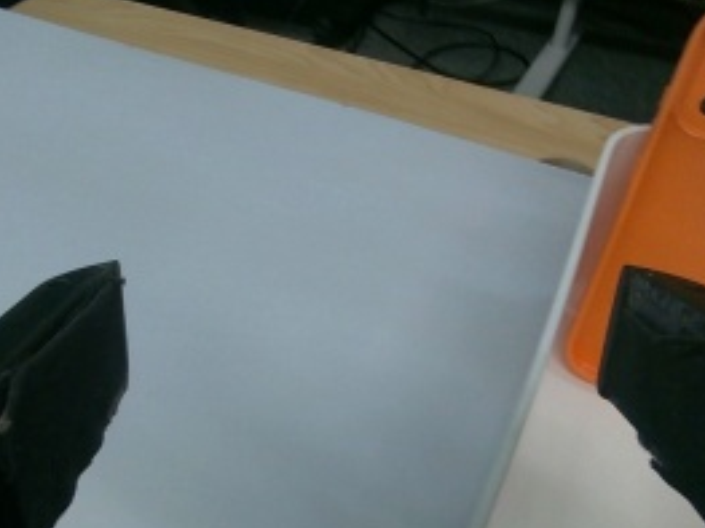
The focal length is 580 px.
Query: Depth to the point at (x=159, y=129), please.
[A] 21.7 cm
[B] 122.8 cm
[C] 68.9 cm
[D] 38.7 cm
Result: D
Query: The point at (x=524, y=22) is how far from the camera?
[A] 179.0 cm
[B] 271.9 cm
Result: A
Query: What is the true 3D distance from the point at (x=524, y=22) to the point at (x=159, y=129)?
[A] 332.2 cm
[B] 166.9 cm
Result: B
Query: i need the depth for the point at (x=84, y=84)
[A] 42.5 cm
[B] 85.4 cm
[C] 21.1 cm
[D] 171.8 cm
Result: A
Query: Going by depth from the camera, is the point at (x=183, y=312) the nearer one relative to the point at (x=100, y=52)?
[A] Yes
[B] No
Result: A
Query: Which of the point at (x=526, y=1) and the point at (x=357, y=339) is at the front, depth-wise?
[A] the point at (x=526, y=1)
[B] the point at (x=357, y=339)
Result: B
